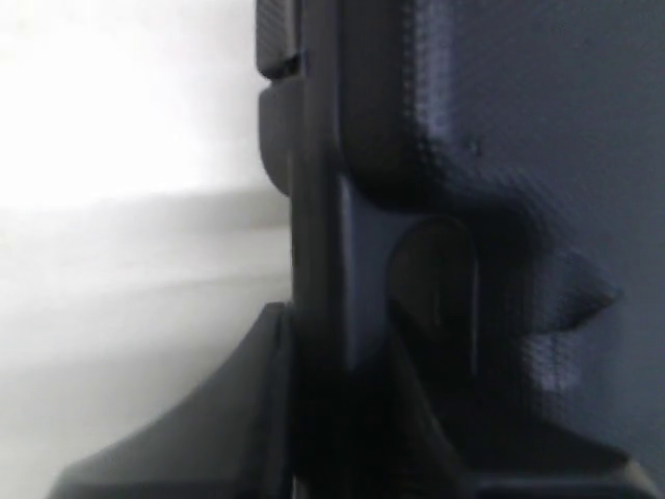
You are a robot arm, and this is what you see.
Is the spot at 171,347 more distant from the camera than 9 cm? Yep.
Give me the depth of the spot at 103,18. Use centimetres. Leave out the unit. 19.9
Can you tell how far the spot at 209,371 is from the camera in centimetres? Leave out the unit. 21.0
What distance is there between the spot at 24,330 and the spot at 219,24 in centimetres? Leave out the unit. 14.1
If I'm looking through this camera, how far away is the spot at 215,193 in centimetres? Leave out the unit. 20.9
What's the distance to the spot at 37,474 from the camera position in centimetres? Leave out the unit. 19.8
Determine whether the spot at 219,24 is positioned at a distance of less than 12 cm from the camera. Nope.
